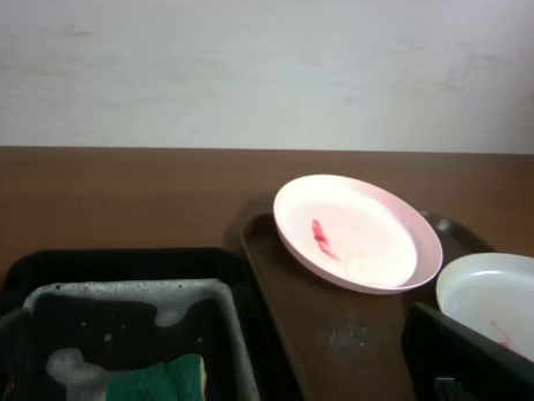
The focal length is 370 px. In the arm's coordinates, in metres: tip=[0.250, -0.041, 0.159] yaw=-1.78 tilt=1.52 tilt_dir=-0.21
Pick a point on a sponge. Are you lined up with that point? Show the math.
Sponge: at (161, 377)
Going straight down, the gripper lands: below the image
Error right in the image ≈ -0.022 m
Error up in the image ≈ 0.085 m
Image right, in the arm's axes = (cos(yaw), sin(yaw)) = (cos(-1.78), sin(-1.78)) = (-0.208, -0.978)
Image up, in the arm's axes = (-sin(yaw), cos(yaw)) = (0.978, -0.208)
Move = error right × image right + error up × image up = -0.022 × (-0.208, -0.978) + 0.085 × (0.978, -0.208) = (0.088, 0.004) m
Goal = tip + move = (0.250, -0.041) + (0.088, 0.004) = (0.338, -0.037) m
Distance to move = √(0.088² + 0.004²) = 0.088 m
Lined up (within 0.02 m)? 0.088 ≥ 0.02, so no
